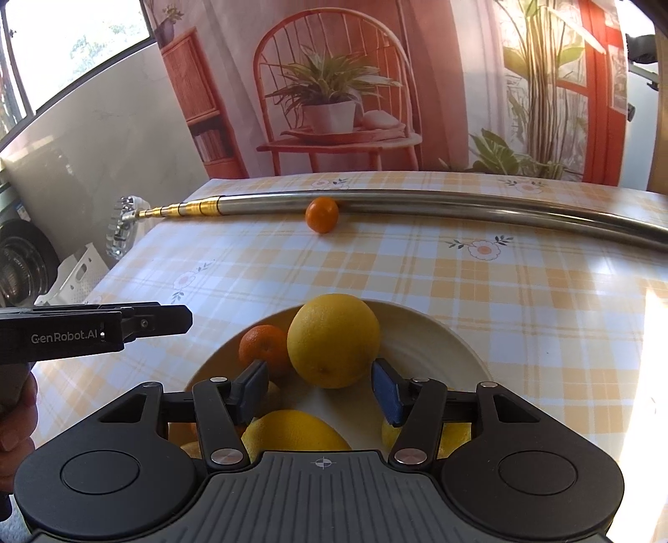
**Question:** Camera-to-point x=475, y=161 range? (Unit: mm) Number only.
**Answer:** 609

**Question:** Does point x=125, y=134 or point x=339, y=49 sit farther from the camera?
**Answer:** point x=125, y=134

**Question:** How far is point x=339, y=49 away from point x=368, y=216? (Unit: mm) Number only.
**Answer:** 499

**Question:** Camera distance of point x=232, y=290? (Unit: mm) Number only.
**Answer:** 305

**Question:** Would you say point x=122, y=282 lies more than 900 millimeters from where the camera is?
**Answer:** no

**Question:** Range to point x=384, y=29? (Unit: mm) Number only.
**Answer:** 470

